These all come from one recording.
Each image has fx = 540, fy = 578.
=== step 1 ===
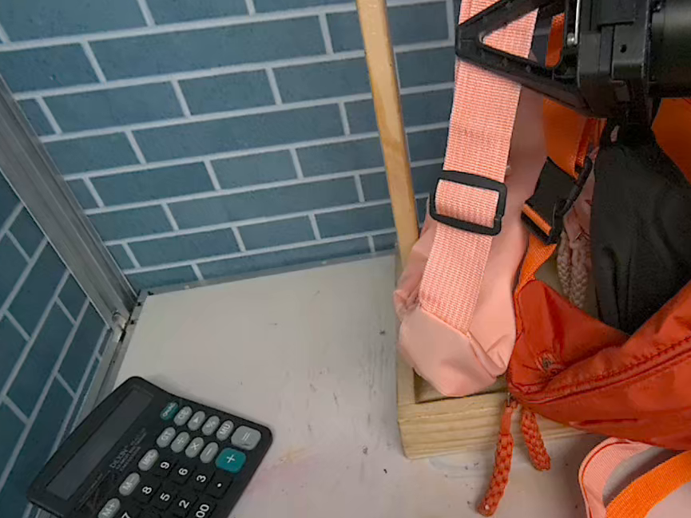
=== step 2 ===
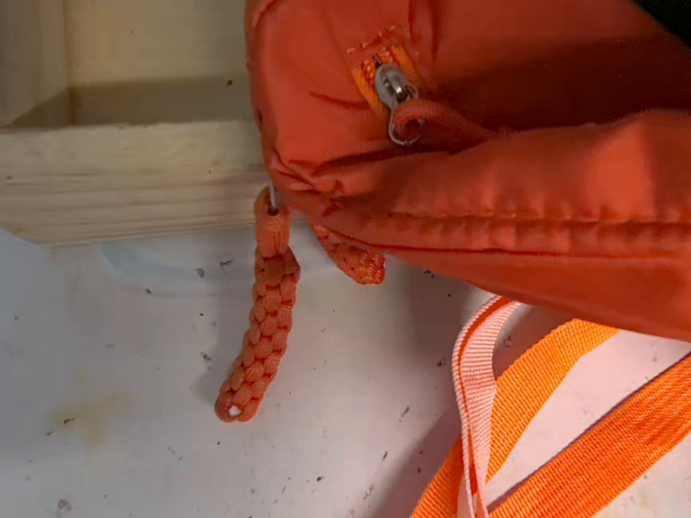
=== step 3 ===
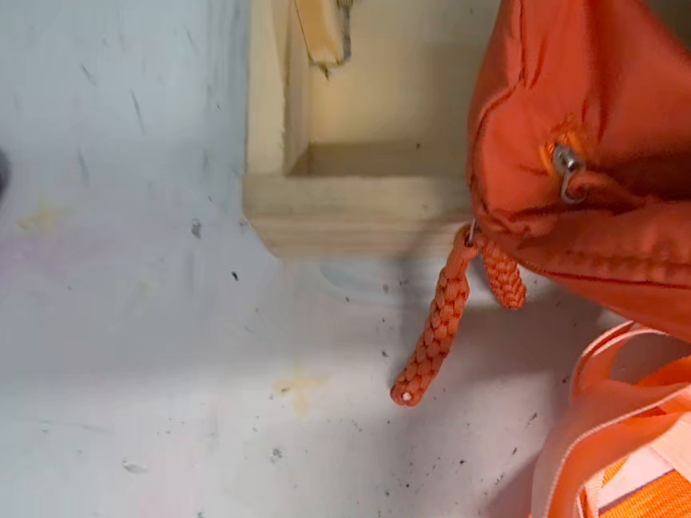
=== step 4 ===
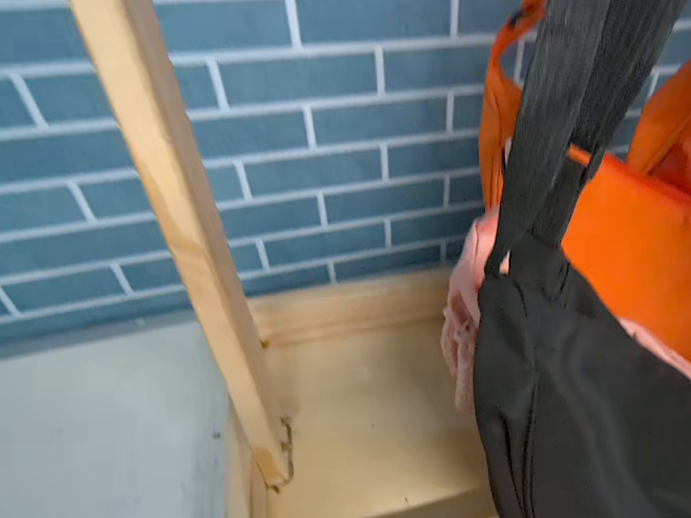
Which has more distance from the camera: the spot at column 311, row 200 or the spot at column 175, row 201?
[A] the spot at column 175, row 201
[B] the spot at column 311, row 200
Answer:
B
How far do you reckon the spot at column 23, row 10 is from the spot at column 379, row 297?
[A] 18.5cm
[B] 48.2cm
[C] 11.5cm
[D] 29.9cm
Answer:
D
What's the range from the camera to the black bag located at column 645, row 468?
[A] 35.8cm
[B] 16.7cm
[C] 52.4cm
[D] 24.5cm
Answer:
D
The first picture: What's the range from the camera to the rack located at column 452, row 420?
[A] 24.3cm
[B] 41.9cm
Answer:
B
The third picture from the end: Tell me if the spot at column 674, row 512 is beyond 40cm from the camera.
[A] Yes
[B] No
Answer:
B
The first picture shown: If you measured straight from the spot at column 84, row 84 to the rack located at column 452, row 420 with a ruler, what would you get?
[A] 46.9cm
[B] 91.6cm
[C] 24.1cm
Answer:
A
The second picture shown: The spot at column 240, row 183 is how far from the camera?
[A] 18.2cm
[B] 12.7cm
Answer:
A
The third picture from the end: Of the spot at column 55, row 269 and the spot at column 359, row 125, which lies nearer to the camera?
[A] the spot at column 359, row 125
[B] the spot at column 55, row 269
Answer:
A
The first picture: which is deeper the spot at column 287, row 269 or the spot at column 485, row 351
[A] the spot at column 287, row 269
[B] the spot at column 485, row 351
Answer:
A
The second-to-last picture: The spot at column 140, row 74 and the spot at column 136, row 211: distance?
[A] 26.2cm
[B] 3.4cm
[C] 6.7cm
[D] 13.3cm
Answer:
C
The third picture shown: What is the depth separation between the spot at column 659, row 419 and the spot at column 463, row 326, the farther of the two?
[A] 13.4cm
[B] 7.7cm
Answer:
B
